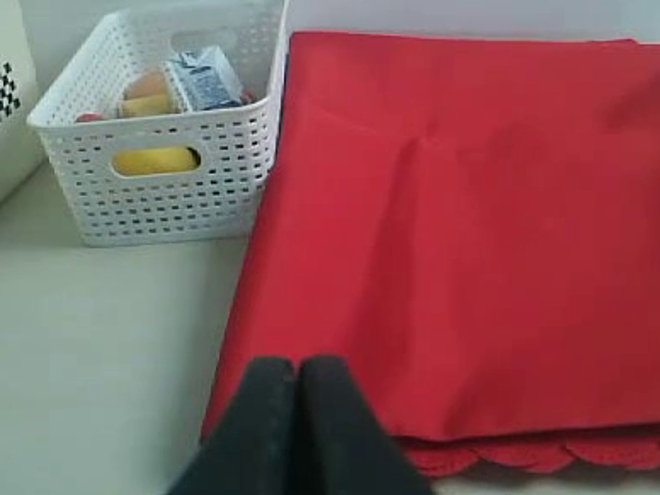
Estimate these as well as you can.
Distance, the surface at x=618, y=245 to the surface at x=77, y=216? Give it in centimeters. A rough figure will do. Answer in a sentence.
That's roughly 31 centimeters.
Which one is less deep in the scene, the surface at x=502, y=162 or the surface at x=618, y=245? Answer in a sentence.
That's the surface at x=618, y=245.
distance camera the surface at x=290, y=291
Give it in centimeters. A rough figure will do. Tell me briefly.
Depth: 43 centimeters.
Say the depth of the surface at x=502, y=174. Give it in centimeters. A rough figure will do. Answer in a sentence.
The depth is 53 centimeters.
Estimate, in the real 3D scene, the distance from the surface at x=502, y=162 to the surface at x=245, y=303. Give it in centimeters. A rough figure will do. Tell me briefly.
Best guess: 21 centimeters.
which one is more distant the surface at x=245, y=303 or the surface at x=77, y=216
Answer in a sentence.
The surface at x=77, y=216 is more distant.
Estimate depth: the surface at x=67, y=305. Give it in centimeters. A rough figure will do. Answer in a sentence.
The camera is 48 centimeters from the surface at x=67, y=305.
